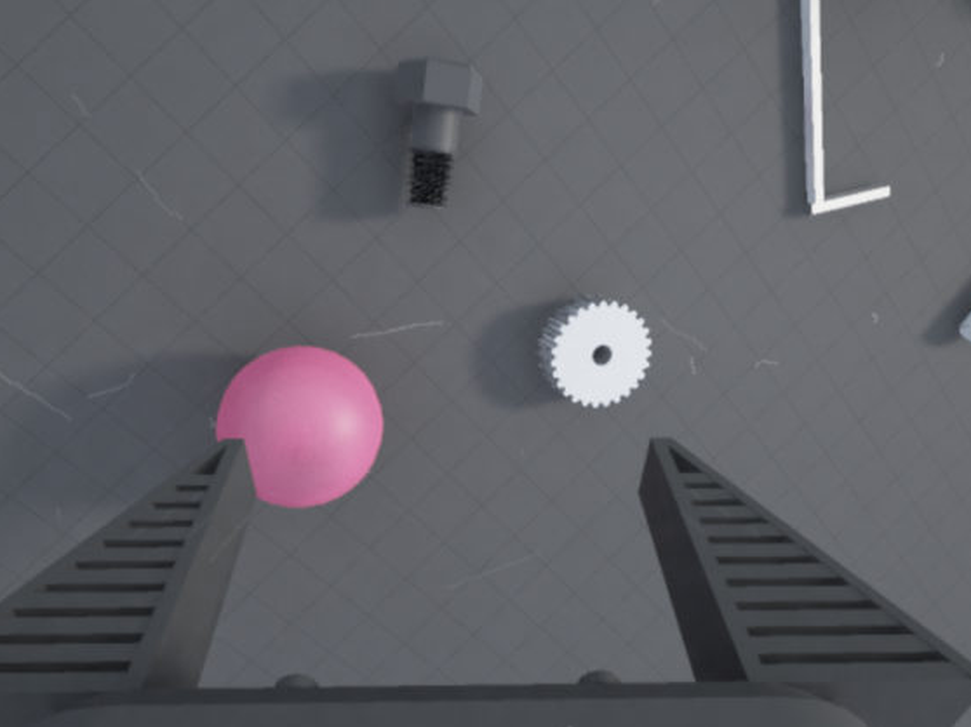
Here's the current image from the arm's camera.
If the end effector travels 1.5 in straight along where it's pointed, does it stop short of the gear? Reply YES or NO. YES
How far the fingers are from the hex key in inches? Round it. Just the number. 6
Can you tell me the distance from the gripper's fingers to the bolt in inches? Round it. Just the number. 3
